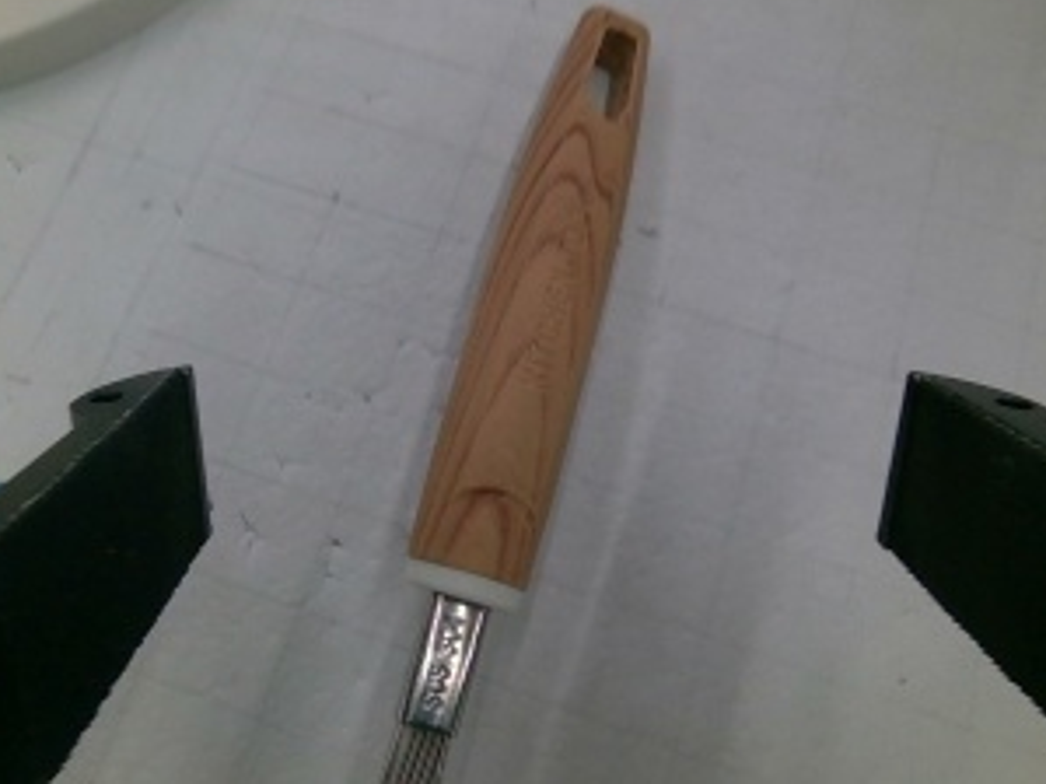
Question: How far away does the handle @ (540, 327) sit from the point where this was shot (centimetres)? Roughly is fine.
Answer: 13

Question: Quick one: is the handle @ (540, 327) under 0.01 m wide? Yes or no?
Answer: no

